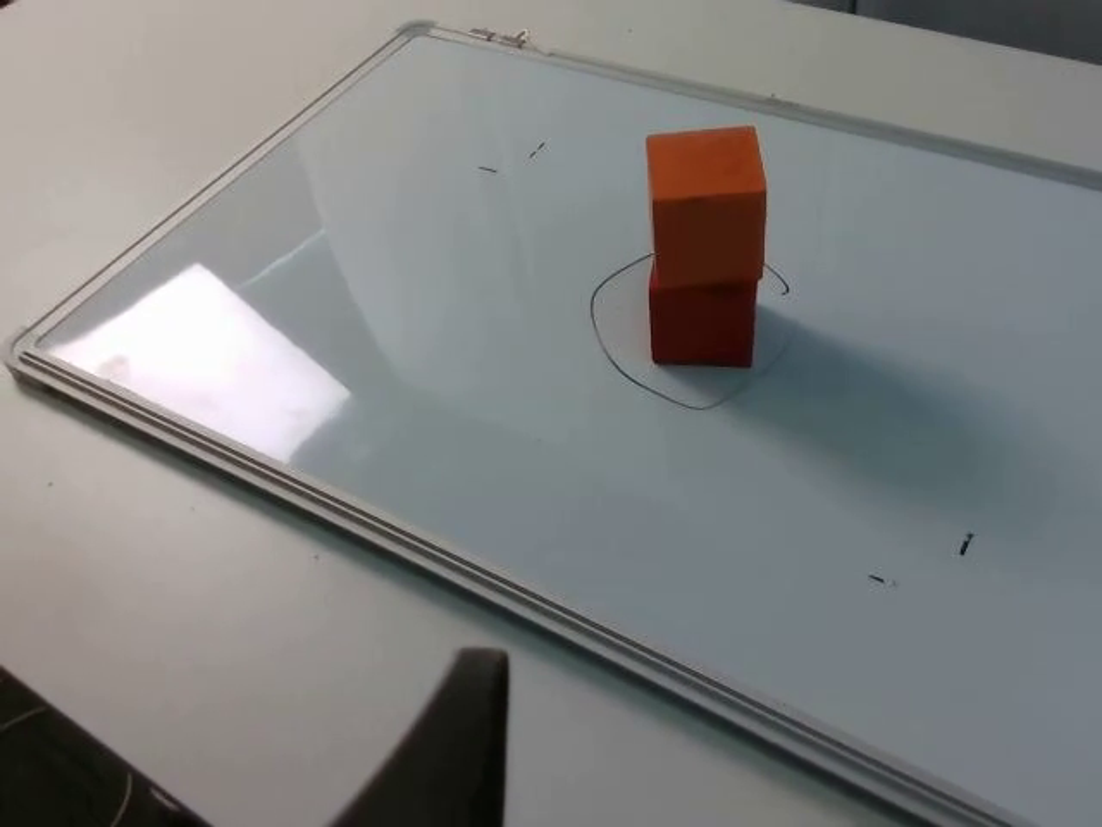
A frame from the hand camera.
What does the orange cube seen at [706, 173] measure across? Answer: Around 5 cm, I'd say.
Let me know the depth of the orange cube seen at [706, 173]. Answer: It's roughly 46 cm from the lens.
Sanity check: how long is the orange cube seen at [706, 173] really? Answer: around 7 cm
